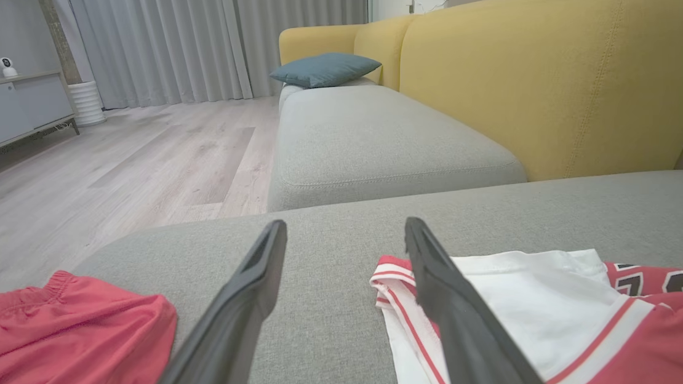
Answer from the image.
- Give me the direct distance from the teal pillow seen at (x=325, y=69) to the spot at (x=176, y=13). Answer in feet. No need to be exact.
= 8
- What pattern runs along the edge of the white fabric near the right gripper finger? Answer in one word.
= Stripes
- Tell me how far into the scene the spot at (x=160, y=77) sits, measured from the camera. Answer in feet. No need to be exact.
= 11
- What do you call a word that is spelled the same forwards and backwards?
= A palindrome
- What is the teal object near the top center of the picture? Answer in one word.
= Pillow
- Is the teal pillow seen at (x=325, y=69) out past 2 ft from the camera?
= Yes.
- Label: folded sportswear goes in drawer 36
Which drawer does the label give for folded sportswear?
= The label says folded sportswear goes in drawer 36.
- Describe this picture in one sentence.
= Two gripper fingers reach over a gray and yellow sofa with red and white clothes lying on it, in a room with a wood-look floor and gray curtains.
